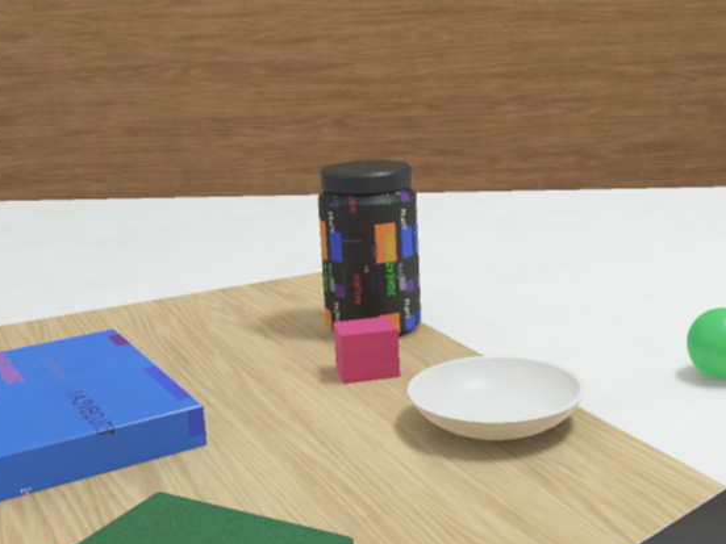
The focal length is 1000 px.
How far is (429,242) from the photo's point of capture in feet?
3.172

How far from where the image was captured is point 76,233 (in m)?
1.094

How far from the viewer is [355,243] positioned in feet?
2.170

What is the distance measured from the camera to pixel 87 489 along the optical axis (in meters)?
0.495

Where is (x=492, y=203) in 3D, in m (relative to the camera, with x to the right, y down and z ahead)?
(0.149, -0.079, 1.138)

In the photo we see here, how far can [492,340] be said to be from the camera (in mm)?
678

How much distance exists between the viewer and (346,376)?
60.9 cm

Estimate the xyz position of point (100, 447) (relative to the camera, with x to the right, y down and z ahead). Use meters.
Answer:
(-0.131, 0.088, 0.507)

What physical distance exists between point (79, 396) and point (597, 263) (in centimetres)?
47.7

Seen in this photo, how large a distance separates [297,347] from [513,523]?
10.83 inches

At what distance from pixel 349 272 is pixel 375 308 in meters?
0.030

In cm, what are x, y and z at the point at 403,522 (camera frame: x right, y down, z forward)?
(1.8, 11.1, 44.4)

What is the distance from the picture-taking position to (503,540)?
424 mm

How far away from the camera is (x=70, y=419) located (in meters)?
0.521

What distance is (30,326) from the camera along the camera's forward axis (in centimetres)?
76.4

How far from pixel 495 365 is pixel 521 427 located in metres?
0.087
